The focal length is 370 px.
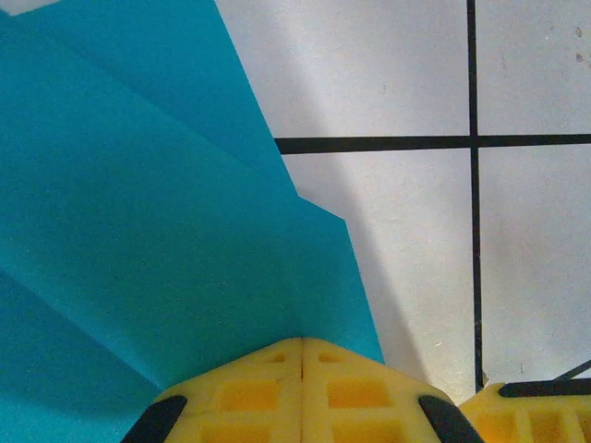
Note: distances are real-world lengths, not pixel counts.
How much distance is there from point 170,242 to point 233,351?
0.093ft

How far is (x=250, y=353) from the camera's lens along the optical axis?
8.3 centimetres

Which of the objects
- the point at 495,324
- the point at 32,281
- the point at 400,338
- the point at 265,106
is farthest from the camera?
the point at 495,324

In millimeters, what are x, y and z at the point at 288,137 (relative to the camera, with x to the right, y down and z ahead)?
(-1, -21, 90)

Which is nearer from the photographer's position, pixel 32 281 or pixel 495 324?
pixel 32 281

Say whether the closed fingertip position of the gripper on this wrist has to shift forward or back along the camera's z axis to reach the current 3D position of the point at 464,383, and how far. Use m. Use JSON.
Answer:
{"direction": "forward", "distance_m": 0.032}

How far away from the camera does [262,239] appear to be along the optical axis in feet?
0.27

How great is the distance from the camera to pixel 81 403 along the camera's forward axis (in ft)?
0.22

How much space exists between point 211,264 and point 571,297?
15.6 cm

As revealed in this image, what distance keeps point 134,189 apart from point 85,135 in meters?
0.01

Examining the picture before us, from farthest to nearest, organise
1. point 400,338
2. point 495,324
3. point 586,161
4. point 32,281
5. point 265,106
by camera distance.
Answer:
point 586,161 → point 495,324 → point 400,338 → point 265,106 → point 32,281

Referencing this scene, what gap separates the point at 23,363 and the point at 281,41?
85 millimetres

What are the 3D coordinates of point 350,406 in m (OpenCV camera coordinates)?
(0.011, 0.036, 0.072)

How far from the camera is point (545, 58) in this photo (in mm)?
134

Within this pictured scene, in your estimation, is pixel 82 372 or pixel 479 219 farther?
pixel 479 219

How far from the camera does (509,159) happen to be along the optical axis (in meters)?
0.13

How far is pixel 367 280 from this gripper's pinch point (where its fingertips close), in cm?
2.9

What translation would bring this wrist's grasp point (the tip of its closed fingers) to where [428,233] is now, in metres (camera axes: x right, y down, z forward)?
(0.041, -0.031, 0.020)

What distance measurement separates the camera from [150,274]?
0.07 m

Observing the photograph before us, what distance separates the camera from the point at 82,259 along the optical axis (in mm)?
65

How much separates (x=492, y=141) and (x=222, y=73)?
9.7cm

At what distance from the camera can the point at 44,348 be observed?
6.4 centimetres

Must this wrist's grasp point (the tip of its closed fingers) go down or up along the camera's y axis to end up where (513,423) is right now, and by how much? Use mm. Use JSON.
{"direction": "down", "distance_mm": 21}

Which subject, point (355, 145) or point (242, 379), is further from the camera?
point (355, 145)

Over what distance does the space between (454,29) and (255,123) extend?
78 mm

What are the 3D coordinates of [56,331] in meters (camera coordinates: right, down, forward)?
(-0.042, 0.019, 0.065)

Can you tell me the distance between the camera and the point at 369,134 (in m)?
0.10
